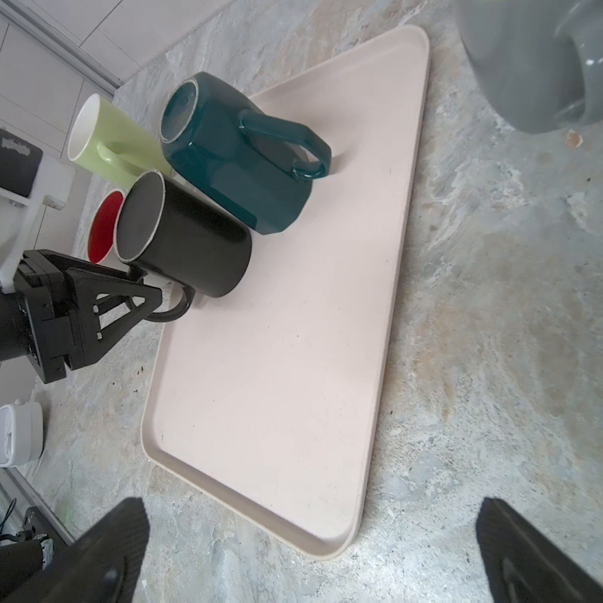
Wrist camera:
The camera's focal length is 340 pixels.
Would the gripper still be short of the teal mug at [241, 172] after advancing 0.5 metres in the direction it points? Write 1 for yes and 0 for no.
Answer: 0
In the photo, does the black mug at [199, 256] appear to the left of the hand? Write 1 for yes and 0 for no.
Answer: 1
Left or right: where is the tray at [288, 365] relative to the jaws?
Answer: Pretty sure it's left.
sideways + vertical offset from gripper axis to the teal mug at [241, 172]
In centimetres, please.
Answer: Move 5.8 centimetres to the left and 6.6 centimetres up.
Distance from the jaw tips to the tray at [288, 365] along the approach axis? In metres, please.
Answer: Roughly 0.180 metres ahead of the tips.
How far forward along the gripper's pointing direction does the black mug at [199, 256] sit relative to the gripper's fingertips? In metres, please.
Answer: The black mug at [199, 256]: 0.239 metres.
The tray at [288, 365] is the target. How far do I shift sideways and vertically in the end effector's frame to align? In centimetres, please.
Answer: The sideways and vertical offset from the gripper's axis to the tray at [288, 365] is 2.2 centimetres to the left and 7.5 centimetres down.
